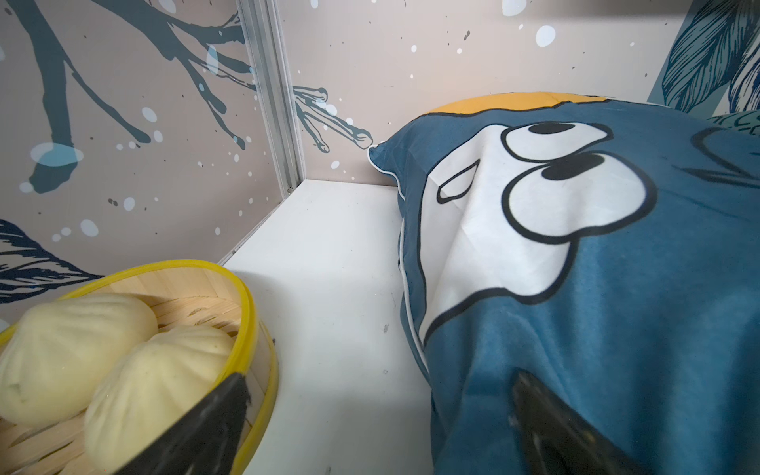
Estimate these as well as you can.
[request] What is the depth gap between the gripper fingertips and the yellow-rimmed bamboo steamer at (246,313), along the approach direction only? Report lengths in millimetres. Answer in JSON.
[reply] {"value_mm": 75}
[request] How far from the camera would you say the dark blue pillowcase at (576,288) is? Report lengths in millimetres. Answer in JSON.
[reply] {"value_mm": 95}
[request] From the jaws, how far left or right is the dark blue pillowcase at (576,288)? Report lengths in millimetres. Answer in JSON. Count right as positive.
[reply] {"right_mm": 71}
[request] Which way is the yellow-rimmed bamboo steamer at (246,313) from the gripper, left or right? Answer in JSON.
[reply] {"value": "left"}
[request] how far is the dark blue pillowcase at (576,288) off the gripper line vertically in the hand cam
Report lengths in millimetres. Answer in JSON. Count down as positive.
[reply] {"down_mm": -29}
